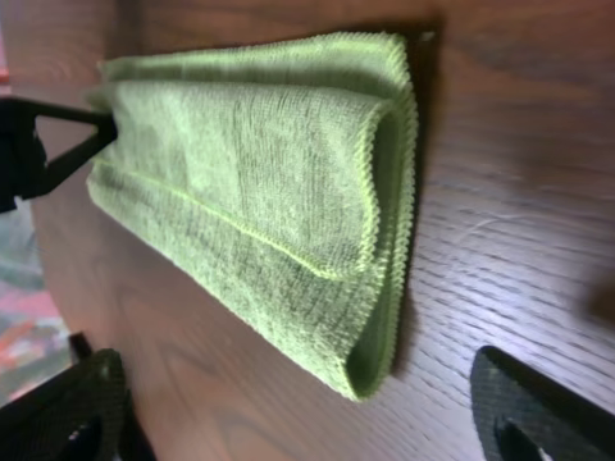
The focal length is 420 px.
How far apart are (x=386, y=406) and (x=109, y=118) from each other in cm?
27.8

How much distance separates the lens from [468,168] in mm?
118

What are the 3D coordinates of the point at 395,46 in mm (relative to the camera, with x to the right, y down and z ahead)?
(25, -54, 121)

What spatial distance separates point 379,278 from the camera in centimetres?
13.9

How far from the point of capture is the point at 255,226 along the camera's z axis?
18.2 centimetres

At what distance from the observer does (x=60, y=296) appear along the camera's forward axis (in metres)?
0.727

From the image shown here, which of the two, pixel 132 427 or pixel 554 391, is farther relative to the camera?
pixel 132 427

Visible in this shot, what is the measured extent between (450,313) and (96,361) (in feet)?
0.325

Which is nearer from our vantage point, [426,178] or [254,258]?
[426,178]

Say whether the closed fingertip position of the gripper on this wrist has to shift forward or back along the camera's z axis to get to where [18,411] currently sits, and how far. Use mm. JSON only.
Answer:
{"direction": "back", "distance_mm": 32}

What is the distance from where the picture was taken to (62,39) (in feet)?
1.356

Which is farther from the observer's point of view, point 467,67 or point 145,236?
point 145,236

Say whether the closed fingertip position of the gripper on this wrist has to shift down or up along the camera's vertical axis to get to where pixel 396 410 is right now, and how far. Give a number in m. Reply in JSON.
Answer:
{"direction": "down", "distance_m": 0.032}

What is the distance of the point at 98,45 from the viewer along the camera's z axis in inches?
13.09

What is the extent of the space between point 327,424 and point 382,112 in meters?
0.141

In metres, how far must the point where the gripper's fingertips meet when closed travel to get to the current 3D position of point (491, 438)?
0.043

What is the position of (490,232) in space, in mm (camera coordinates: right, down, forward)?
(50, 0, 116)

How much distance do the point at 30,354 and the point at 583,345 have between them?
1.490m

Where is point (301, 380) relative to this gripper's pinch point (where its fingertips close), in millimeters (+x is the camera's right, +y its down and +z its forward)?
(1, 37, 102)

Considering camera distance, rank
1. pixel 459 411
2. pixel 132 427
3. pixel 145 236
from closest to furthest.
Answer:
pixel 459 411
pixel 145 236
pixel 132 427

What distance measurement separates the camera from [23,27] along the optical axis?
1.804ft

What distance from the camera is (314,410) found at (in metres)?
0.194

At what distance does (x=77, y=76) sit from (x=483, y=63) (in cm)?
40.5

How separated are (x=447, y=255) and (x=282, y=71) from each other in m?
0.096

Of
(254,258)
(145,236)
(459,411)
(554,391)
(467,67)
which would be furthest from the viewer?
(145,236)

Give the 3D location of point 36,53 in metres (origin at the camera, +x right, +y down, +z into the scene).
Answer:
(-0.347, -0.227, 0.513)

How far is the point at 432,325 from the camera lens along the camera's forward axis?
13.6 cm
